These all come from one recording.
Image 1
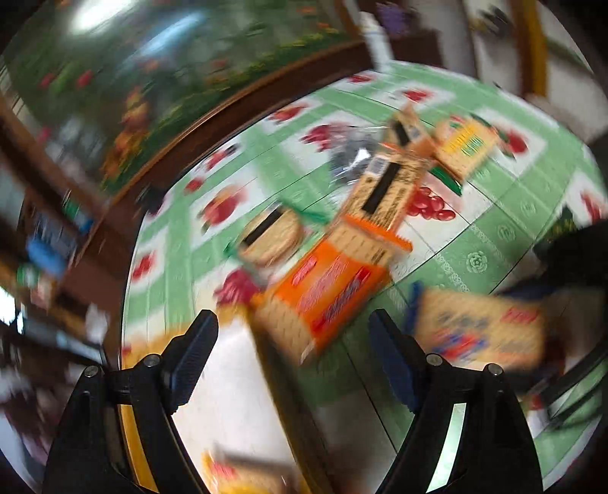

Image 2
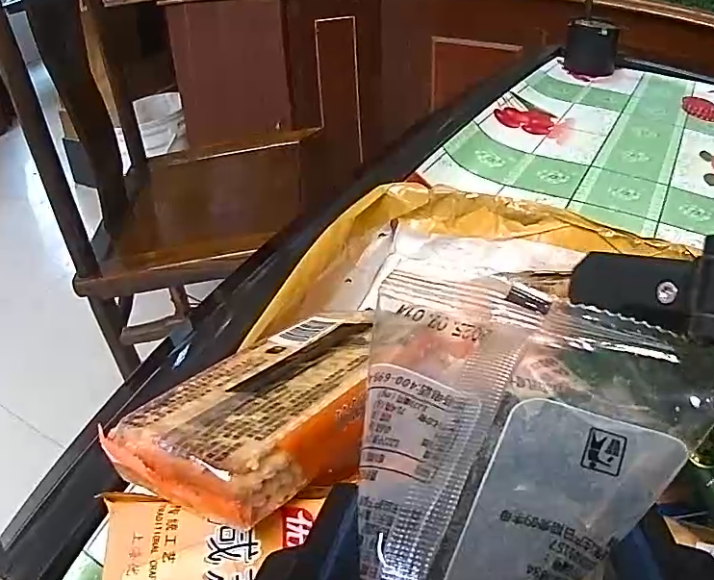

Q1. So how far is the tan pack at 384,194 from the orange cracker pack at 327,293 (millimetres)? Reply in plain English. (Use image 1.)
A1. The direct distance between the tan pack at 384,194 and the orange cracker pack at 327,293 works out to 104 mm.

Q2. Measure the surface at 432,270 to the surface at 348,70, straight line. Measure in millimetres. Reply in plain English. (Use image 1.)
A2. Measured in 3D, the distance from the surface at 432,270 to the surface at 348,70 is 1346 mm.

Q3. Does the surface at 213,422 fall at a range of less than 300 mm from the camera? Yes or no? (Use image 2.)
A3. yes

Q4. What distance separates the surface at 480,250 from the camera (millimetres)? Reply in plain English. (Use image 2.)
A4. The depth of the surface at 480,250 is 297 mm.

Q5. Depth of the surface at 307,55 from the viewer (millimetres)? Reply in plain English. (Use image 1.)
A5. The distance between the lens and the surface at 307,55 is 944 mm.

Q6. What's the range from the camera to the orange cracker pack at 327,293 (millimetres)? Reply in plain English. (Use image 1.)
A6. The orange cracker pack at 327,293 is at a depth of 159 mm.

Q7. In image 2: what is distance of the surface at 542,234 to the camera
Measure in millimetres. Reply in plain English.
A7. The camera sees the surface at 542,234 at a depth of 284 mm.

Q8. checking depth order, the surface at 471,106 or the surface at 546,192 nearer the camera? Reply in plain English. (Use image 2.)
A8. Between the surface at 471,106 and the surface at 546,192, the lens is nearest to the surface at 546,192.

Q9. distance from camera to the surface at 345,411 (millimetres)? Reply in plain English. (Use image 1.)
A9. The picture puts the surface at 345,411 at a depth of 139 mm.

